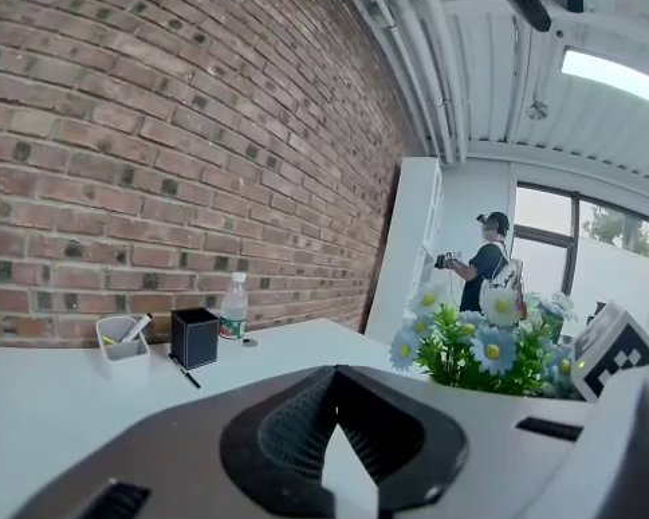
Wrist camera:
(1) Find the distance between pixel 372,333 and the camera. A rough figure will do. Tell me briefly.
Solution: Roughly 5 feet from the viewpoint.
(2) Which sits further from the lens, the bottle or pixel 459,107? Tell me briefly.
Solution: Pixel 459,107 is further.
(3) what is distance of pixel 366,303 to the camera
A rough figure will do. Tell me briefly.
Solution: I'd say 5 feet.
